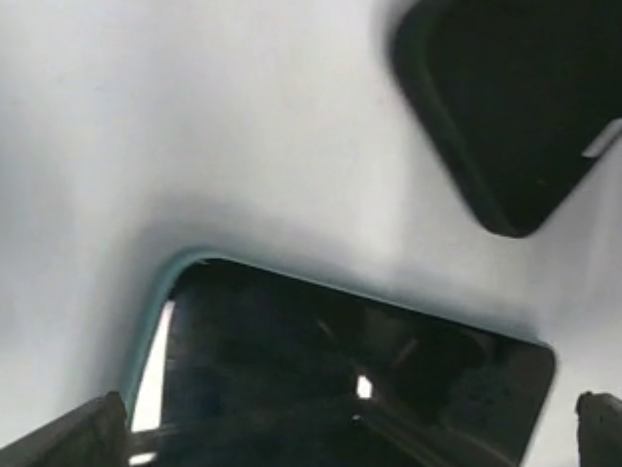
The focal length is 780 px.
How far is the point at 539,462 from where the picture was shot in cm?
27.1

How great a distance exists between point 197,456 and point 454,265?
0.09 meters

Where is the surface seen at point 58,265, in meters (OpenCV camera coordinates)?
(-0.054, 0.007, 0.171)

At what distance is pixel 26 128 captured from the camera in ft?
0.53

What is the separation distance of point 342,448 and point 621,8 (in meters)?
0.16

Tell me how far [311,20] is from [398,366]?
0.10m

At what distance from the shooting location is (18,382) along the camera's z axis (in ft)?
0.56

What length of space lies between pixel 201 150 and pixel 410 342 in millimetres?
81

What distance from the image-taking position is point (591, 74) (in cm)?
23.5

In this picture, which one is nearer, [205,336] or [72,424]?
[72,424]

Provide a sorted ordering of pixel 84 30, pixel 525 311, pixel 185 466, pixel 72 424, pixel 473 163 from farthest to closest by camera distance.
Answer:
pixel 525 311
pixel 473 163
pixel 185 466
pixel 84 30
pixel 72 424

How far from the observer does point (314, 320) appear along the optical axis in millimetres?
199

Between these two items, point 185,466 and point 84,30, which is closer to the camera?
point 84,30

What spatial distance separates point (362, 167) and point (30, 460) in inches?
4.84

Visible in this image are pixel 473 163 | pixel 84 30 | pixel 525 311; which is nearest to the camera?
pixel 84 30

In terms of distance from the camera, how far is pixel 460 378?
0.766 ft

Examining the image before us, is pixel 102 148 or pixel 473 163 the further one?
pixel 473 163

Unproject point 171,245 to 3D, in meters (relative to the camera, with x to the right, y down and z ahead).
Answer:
(-0.032, 0.003, 0.184)

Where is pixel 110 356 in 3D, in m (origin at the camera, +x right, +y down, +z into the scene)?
(-0.046, 0.029, 0.180)

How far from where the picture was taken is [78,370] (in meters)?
0.18

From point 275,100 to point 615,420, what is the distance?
109 millimetres

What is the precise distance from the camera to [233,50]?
18.3cm

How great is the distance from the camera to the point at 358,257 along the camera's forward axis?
8.34 inches
